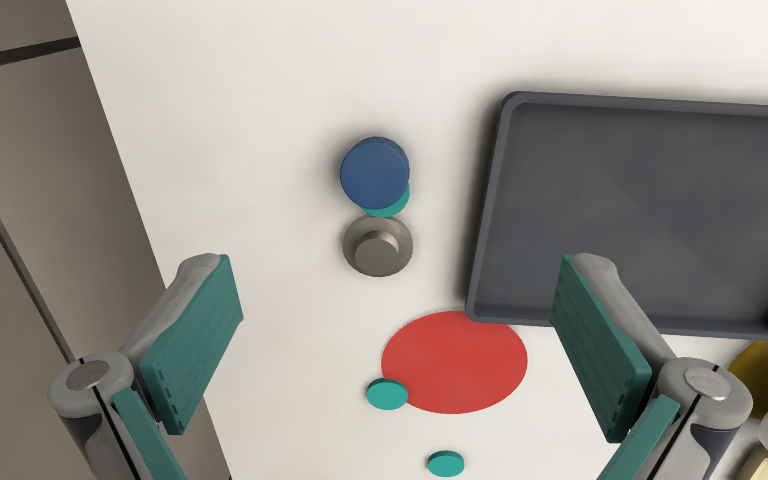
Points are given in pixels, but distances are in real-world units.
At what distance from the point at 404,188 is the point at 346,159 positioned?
34 mm

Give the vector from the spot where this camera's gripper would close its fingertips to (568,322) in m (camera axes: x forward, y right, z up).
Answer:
(-0.014, 0.048, -0.009)

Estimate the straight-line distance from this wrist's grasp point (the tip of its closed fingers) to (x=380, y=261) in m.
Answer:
0.132

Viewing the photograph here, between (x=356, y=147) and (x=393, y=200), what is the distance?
0.033 m

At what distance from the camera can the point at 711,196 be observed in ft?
0.820

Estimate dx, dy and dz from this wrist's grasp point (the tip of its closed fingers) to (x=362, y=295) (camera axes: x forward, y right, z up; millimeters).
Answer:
(165, -17, -24)

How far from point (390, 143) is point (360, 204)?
0.036 metres

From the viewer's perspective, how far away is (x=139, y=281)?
0.655 m

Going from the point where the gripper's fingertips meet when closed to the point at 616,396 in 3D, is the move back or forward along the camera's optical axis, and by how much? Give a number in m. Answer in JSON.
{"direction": "back", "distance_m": 0.040}

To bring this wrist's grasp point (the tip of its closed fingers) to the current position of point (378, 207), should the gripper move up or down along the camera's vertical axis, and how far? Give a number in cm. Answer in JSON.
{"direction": "up", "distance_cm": 3.1}

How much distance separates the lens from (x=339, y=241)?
0.916 feet

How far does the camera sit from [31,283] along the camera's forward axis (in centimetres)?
47.1

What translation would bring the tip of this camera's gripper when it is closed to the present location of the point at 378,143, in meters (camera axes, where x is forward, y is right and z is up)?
(0.089, -0.006, 0.063)

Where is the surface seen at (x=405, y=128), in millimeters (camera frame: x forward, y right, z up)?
(240, 12, 60)

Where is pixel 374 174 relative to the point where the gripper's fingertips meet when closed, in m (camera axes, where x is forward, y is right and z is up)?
(0.095, -0.008, 0.048)

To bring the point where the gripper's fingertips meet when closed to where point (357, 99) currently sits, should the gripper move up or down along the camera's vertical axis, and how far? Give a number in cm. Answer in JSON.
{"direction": "up", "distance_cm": 8.8}

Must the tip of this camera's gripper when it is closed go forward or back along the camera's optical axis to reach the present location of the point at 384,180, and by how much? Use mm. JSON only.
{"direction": "forward", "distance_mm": 95}

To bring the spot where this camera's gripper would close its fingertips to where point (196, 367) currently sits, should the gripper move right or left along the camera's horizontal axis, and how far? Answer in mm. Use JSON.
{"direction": "left", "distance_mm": 50}

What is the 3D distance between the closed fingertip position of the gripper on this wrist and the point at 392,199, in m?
0.105

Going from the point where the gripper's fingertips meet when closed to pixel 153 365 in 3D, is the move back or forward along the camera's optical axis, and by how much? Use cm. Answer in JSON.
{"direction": "back", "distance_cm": 4.1}
